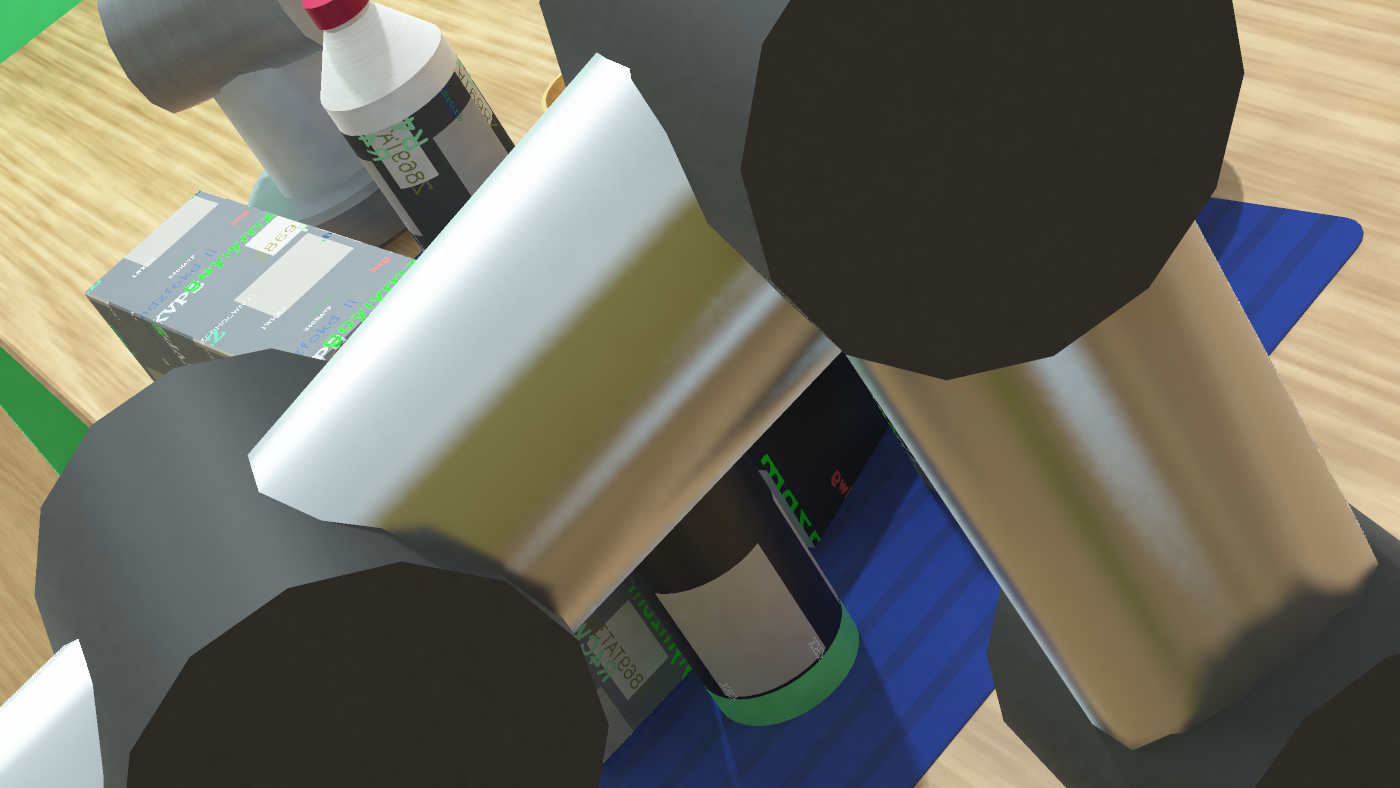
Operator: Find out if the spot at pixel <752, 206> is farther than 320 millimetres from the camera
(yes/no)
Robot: Yes.
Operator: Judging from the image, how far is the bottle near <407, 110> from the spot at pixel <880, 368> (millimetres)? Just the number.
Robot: 736
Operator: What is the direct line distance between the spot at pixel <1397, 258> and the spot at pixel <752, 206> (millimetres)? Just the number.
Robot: 562
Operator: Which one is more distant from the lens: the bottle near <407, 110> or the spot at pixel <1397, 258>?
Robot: bottle near <407, 110>
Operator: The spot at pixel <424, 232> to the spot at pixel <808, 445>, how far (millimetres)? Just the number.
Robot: 356
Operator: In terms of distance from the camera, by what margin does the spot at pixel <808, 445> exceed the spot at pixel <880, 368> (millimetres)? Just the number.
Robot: 457
